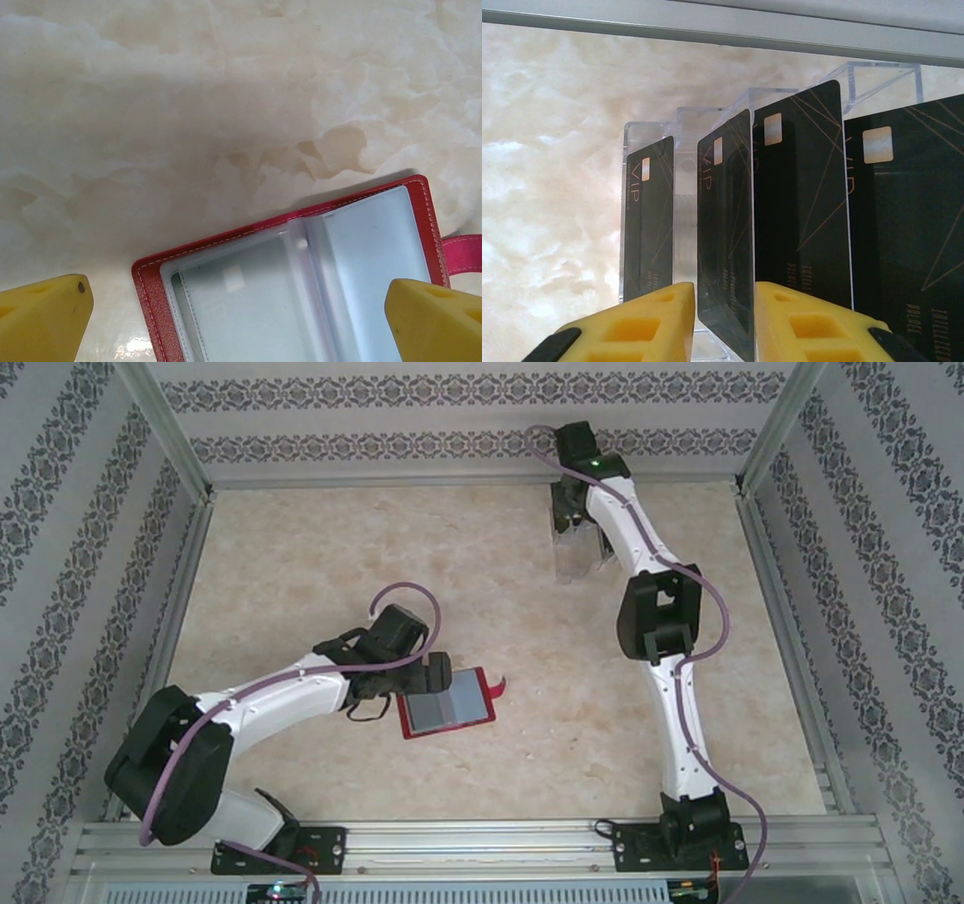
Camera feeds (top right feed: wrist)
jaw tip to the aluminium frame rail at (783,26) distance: 19.5 cm.
